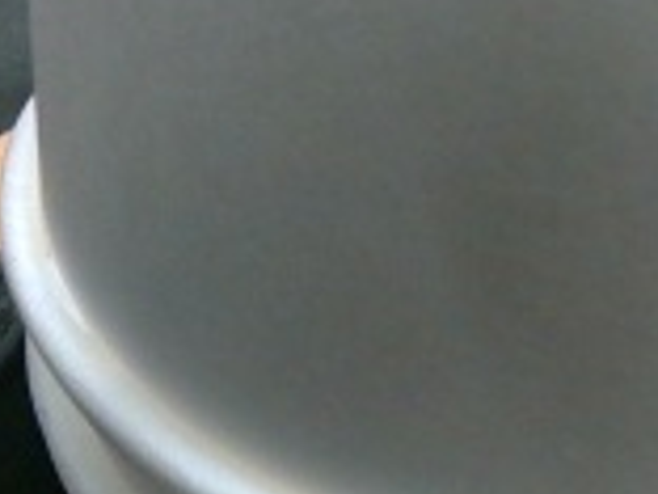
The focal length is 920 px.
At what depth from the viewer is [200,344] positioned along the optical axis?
0.045 m

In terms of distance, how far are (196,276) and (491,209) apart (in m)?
0.015

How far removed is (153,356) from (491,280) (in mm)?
20

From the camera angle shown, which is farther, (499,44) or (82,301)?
(82,301)

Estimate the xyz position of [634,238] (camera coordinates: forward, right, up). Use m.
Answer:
(0.034, 0.012, 0.000)

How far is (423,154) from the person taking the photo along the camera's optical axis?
0.036 metres

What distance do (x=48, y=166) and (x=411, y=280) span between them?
2.6 centimetres

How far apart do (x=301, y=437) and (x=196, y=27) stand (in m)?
0.019

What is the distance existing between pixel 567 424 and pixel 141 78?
0.080 feet

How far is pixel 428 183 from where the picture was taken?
36 millimetres

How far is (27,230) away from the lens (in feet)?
0.192

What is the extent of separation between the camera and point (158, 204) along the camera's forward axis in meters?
0.044

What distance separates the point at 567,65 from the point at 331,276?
0.045 ft

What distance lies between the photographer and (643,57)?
1.23 inches

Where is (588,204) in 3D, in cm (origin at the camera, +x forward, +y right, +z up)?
(3.4, 1.0, 0.2)

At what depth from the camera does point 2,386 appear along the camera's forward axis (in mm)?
75

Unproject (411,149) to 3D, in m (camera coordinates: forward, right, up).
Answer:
(0.036, 0.003, 0.004)

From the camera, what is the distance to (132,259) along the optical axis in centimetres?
4.7

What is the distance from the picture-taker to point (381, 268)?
3.9 centimetres
